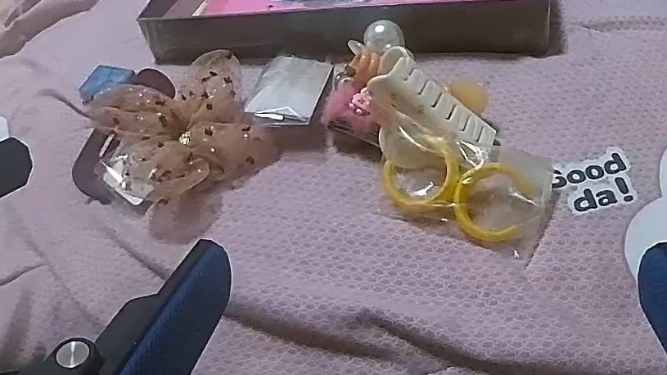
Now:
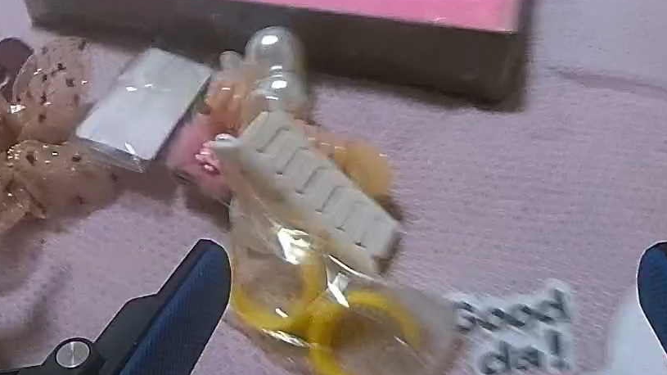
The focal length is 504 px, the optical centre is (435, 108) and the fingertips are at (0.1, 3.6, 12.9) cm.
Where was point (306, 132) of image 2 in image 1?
[424, 77]
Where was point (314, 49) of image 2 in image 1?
[409, 34]
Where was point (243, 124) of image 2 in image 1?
[385, 69]
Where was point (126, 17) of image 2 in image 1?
[247, 40]
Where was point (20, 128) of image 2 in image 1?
[189, 118]
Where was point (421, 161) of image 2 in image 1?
[500, 93]
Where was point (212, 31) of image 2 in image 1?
[324, 39]
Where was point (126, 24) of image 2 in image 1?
[248, 44]
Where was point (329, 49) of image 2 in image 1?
[417, 37]
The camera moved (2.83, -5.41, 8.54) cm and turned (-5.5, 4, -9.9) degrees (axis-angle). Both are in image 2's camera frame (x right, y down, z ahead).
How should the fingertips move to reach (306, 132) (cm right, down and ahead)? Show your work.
Match in image 1: (424, 77)
Lens distortion: small
Corrected for the turn = (424, 77) rotated by (5.5, -4, 9.9) degrees = (398, 23)
Disparity in y = 23 − 132 = -109 px
Pixels from centre = 23 − 108 = -85 px
Depth = (focal length × move down − pixels from centre × move ahead) / disparity = (504 × (-5.41) − (-85) × 8.54) / (-109) = (-2726.64 − (-725.9)) / (-109) = -2000.74 / (-109) = 18.4 cm
Right of the camera = (x − centre x) × depth / focal length = (306 − 435) × 18.4 / 504 = -4.7 cm
Down from the camera = (y − centre y) × depth / focal length = (132 − 108) × 18.4 / 504 = 0.9 cm
Offset = (right, down, depth) − fingertips = (-4.7, 0.9, 18.4) − (0.1, 3.6, 12.9) = (-4.8, -2.7, 5.5) cm
If I closed now, would that point be between the fingertips? no
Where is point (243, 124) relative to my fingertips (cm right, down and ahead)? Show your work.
Match in image 1: (385, 69)
Lens distortion: too large to triangulate
Depth ≈ 16.6 cm
Right of the camera ≈ -6.7 cm
Down from the camera ≈ 0.5 cm
Offset = (right, down, depth) − fingertips = (-6.7, 0.5, 16.6) − (0.1, 3.6, 12.9) = (-6.8, -3.1, 3.7) cm
If I closed now, would that point be between the fingertips? no
